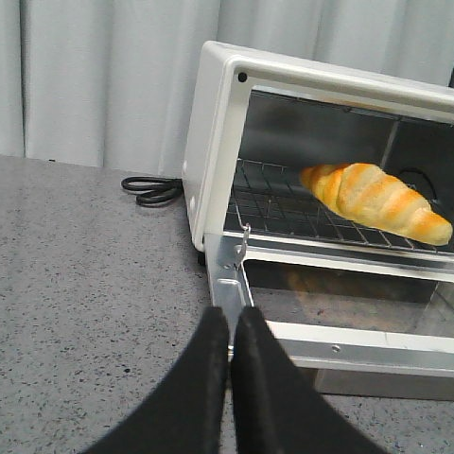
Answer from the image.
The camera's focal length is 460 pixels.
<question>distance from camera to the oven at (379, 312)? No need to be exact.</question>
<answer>0.44 meters.</answer>
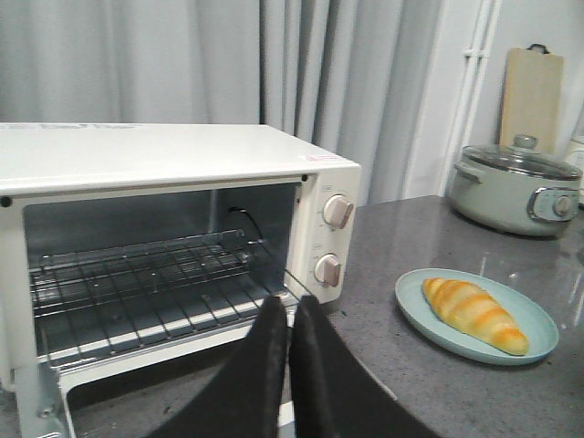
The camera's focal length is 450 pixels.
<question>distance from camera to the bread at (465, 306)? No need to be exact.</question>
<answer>0.57 meters.</answer>
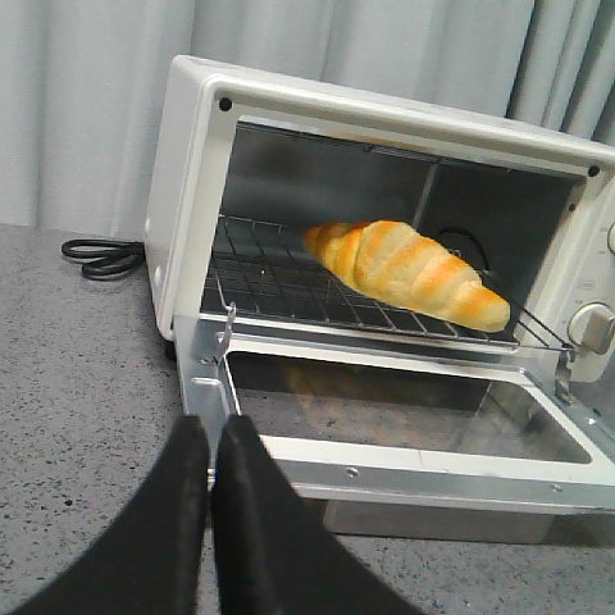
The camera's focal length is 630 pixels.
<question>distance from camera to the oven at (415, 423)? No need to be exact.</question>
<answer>0.44 meters.</answer>
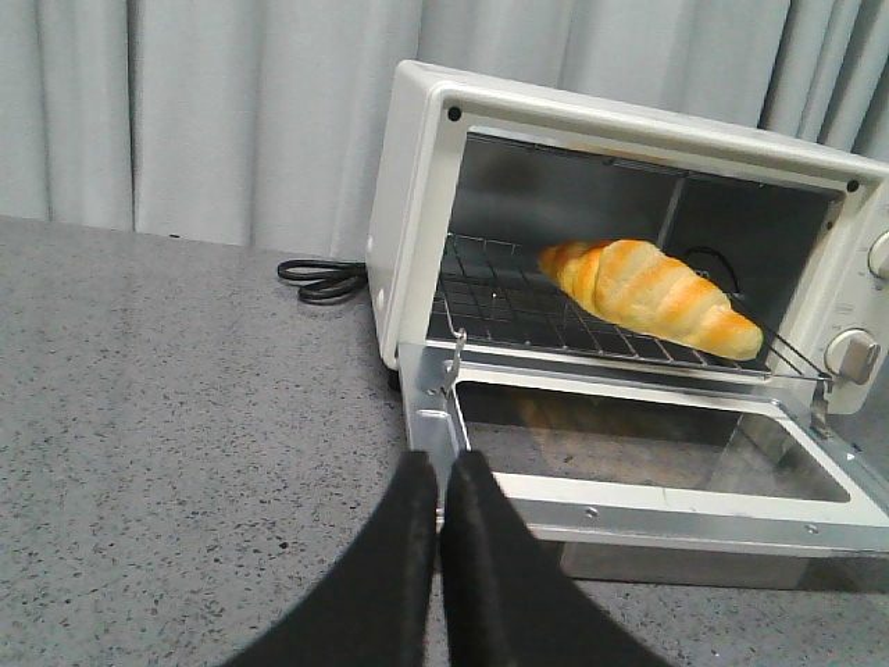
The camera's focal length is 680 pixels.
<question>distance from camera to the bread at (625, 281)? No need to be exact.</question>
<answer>0.43 meters.</answer>
